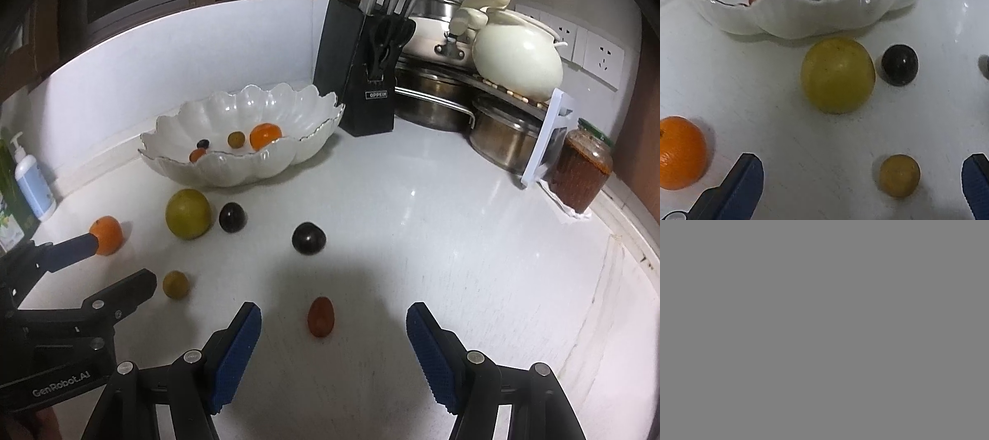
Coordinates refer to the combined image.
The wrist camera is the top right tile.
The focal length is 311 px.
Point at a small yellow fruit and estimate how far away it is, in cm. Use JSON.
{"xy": [899, 175], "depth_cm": 15.4}
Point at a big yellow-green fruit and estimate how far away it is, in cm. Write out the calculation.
Pixel: (837, 74)
Opposite edges: (832, 36), (843, 113)
Span in the image = √((843 - 832)² + (113 - 36)²) = 78 px
Actual span ≈ 4.8 cm
Distance = focal length × actual span / span in the image = 311 × 4.8 / 78 = 19.1 cm
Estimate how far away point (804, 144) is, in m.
0.189
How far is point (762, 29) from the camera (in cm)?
21.8
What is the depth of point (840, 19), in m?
0.216
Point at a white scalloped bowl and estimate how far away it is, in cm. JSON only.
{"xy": [775, 19], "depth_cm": 19.8}
